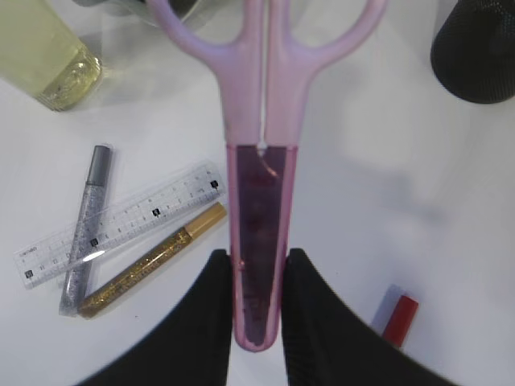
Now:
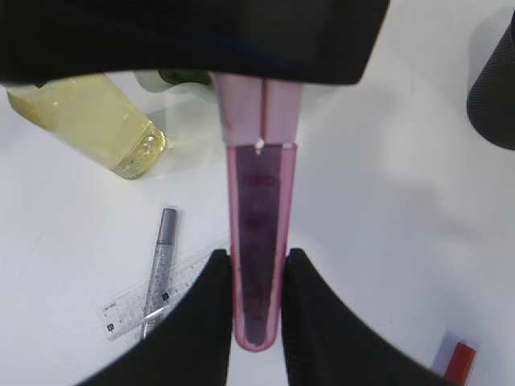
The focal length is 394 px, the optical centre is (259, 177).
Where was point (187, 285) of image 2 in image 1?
[120, 231]
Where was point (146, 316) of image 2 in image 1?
[71, 263]
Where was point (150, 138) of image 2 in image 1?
[82, 65]
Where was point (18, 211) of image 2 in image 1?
out of view
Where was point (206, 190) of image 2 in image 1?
[146, 128]
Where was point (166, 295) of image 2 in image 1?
[95, 241]
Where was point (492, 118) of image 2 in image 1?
[456, 66]
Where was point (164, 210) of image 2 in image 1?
[96, 147]
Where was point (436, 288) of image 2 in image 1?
[384, 240]
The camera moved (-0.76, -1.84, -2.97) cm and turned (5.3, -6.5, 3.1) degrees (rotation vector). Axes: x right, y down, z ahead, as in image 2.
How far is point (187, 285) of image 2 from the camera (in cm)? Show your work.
In image 1: (120, 231)
Lens distortion: small
With the camera's turn undone = (120, 231) rotated by (-5.3, 6.5, -3.1) degrees = (171, 273)
Parallax in x = 171 - 187 = -16 px
Pixels from centre = 171 - 259 = -88 px
Depth = (focal length · move right - pixels from centre · move ahead) / parallax = (394 · (-0.76) - (-88) · (-2.97)) / (-16) = (-299.44 - 261.36) / (-16) = -560.8 / (-16) = 35.0 cm
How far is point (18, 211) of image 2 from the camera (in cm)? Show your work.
In image 1: out of view, so can't triangulate
Depth by eye ≈ 41.1 cm
